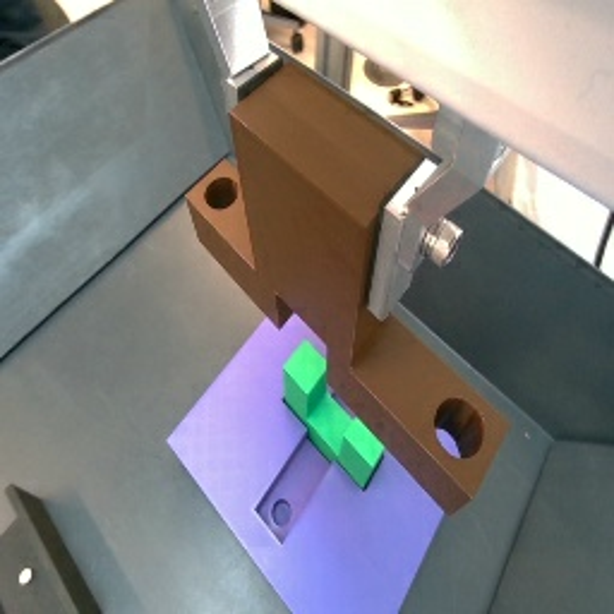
Operator: Camera distance of pixel (207,44)? (Unit: mm)
Robot: 511
Operator: farther from camera: pixel (572,368) than pixel (145,356)? (Y/N)
Robot: N
Operator: depth of pixel (365,380)
(Unit: mm)
Robot: 163
Operator: depth of pixel (49,423)
(Unit: mm)
Robot: 420
